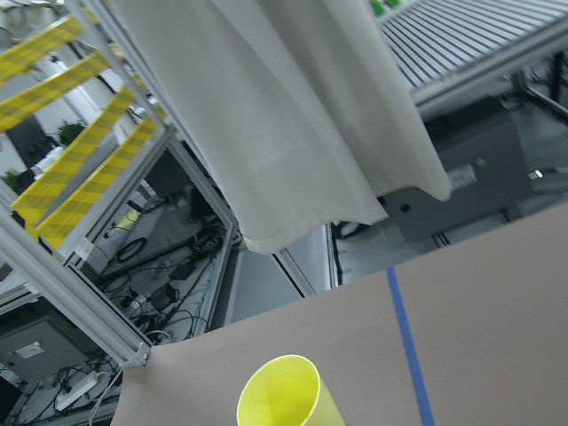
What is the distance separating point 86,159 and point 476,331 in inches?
64.91

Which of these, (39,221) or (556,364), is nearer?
(556,364)

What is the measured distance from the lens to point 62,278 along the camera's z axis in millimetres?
532

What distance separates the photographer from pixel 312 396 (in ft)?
1.20

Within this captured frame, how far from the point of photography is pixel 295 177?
1110 mm

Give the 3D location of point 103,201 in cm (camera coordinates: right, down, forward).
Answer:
(-72.6, -5.2, 165.7)

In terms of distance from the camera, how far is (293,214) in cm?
116.8

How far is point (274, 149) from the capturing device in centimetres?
107.8

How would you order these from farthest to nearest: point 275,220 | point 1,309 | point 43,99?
point 43,99
point 1,309
point 275,220

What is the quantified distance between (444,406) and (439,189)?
0.73 metres

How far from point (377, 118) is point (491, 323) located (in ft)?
2.33

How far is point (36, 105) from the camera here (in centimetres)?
154.8

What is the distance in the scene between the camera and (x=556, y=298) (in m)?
0.38

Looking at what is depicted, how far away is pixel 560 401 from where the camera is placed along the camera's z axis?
0.31 m

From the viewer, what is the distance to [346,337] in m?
0.47

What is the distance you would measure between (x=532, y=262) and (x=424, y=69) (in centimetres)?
76.1

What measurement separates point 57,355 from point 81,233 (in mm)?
891

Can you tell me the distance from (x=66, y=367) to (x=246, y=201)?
1.61 m

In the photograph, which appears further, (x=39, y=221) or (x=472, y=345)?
(x=39, y=221)

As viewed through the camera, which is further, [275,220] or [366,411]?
[275,220]

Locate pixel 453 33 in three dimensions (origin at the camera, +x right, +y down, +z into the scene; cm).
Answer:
(46.8, -50.3, 113.9)

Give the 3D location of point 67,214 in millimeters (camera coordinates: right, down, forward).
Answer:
(-772, -1, 1466)

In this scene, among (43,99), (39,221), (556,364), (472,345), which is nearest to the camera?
(556,364)
